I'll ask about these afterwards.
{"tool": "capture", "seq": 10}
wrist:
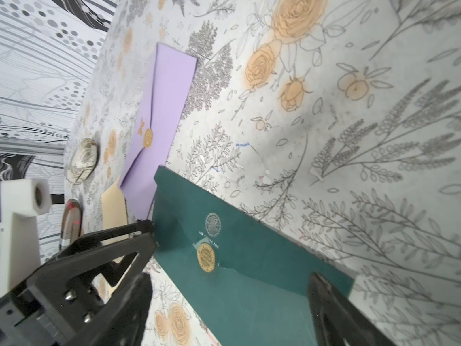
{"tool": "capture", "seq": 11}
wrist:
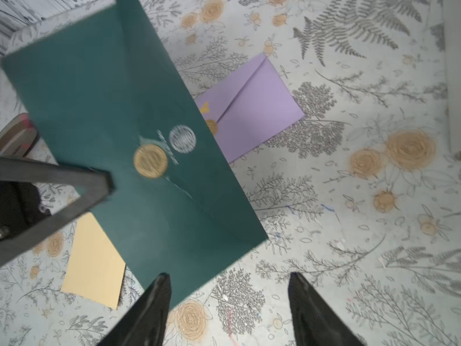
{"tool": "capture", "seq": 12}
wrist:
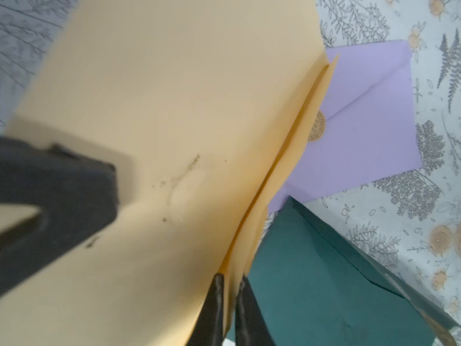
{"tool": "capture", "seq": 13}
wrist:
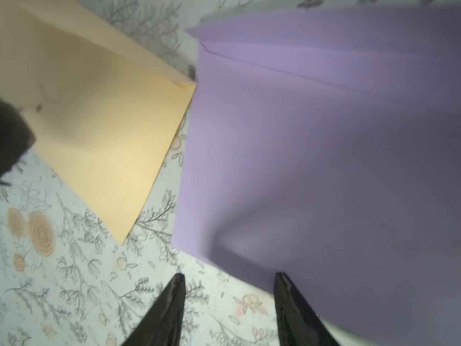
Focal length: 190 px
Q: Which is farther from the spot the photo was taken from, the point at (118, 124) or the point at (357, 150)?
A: the point at (118, 124)
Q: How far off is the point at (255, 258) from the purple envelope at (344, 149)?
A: approximately 2.6 inches
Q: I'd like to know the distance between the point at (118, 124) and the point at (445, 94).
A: approximately 6.2 inches
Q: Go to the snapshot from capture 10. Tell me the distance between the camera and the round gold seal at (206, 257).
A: approximately 7.2 inches
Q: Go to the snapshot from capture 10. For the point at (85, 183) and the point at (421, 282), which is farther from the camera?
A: the point at (85, 183)
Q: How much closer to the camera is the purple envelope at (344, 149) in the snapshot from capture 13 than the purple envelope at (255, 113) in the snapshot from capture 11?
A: 6.7 inches
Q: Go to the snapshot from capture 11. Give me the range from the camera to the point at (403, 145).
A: approximately 7.7 inches
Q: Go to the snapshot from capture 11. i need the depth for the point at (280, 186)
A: approximately 8.8 inches
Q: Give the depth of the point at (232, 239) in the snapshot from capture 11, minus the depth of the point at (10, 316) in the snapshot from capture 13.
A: -2.1 inches
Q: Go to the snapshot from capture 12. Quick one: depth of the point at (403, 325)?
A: approximately 7.3 inches
